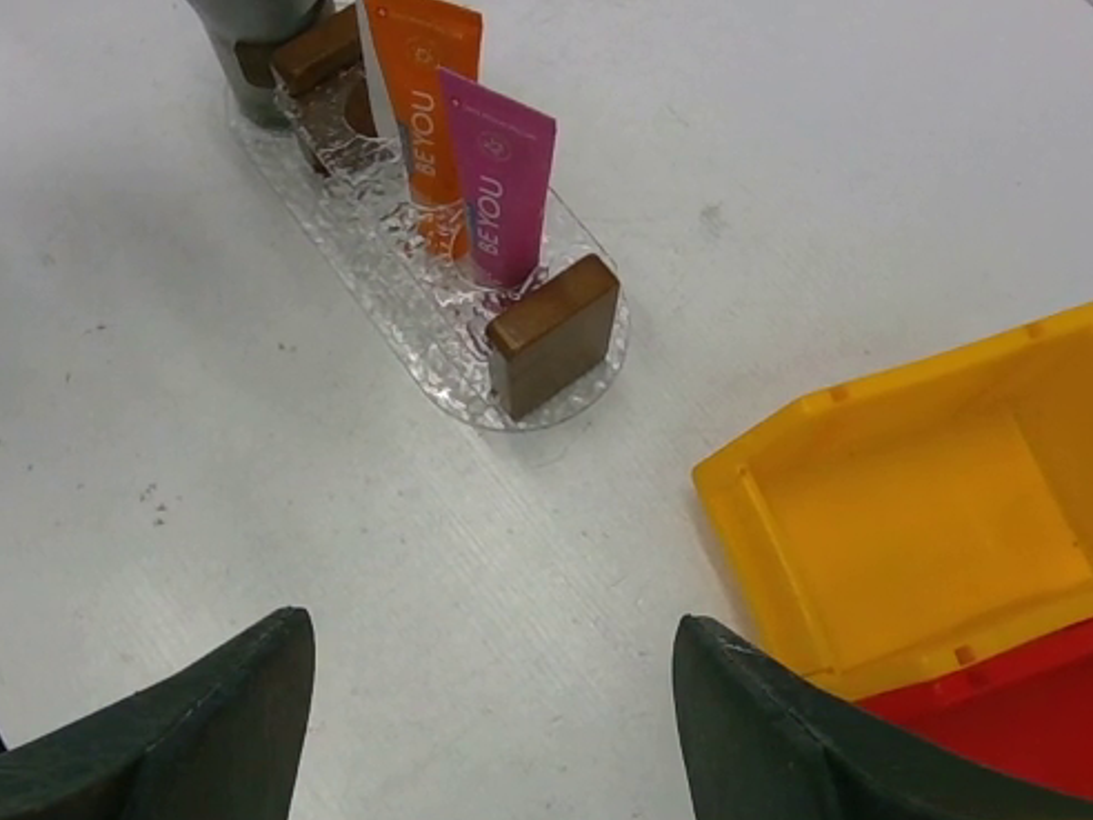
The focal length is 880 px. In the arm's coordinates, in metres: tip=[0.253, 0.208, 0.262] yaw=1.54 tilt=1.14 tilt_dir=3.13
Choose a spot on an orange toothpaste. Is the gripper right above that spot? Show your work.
Orange toothpaste: pixel (425, 34)
Spot straight below the gripper: (511, 720)
Error right in the image ~ -0.030 m
Error up in the image ~ 0.234 m
Image right, in the arm's axes = (cos(yaw), sin(yaw)) = (cos(1.54), sin(1.54)) = (0.031, 1.000)
Image up, in the arm's axes = (-sin(yaw), cos(yaw)) = (-1.000, 0.031)
Move = error right * image right + error up * image up = -0.030 * (0.031, 1.000) + 0.234 * (-1.000, 0.031) = (-0.235, -0.023) m
Target = tip + move = (0.253, 0.208) + (-0.235, -0.023) = (0.018, 0.185) m
Distance to move = sqrt((-0.235)**2 + (-0.023)**2) = 0.236 m
Lined up (within 0.02 m)? 0.236 >= 0.02, so no
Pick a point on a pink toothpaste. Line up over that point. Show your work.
Pink toothpaste: pixel (503, 141)
Spot straight below the gripper: (511, 720)
Error right in the image ~ -0.002 m
Error up in the image ~ 0.191 m
Image right, in the arm's axes = (cos(yaw), sin(yaw)) = (cos(1.54), sin(1.54)) = (0.031, 1.000)
Image up, in the arm's axes = (-sin(yaw), cos(yaw)) = (-1.000, 0.031)
Move = error right * image right + error up * image up = -0.002 * (0.031, 1.000) + 0.191 * (-1.000, 0.031) = (-0.191, 0.004) m
Target = tip + move = (0.253, 0.208) + (-0.191, 0.004) = (0.062, 0.212) m
Distance to move = sqrt((-0.191)**2 + 0.004**2) = 0.191 m
Already lined up (within 0.02 m)? 0.191 >= 0.02, so no
